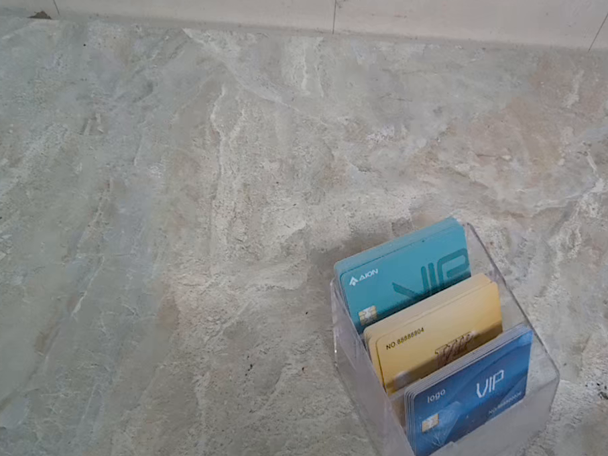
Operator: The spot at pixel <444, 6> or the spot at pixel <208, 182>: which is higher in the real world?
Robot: The spot at pixel <444, 6> is higher.
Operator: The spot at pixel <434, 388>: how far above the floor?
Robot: Its height is 5.4cm.
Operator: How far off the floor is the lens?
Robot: It's 28.6cm up.
